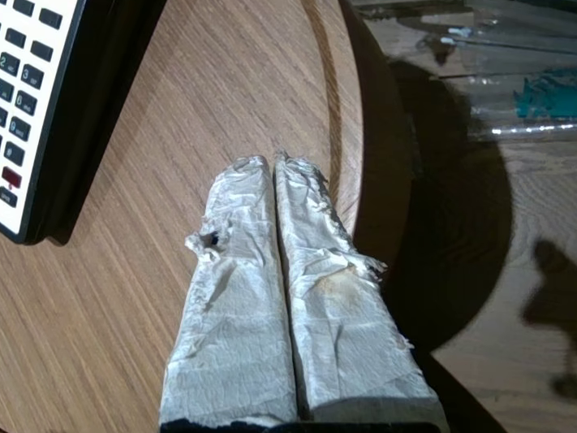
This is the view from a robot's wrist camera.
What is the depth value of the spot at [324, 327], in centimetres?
About 8.7cm from the camera.
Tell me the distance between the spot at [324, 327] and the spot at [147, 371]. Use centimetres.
Around 24.5cm.
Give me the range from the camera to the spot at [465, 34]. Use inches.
About 26.9in from the camera.
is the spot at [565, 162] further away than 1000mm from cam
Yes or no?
no
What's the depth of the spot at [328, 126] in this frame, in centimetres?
Depth: 25.0cm.
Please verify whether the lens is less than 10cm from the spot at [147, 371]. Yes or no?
no
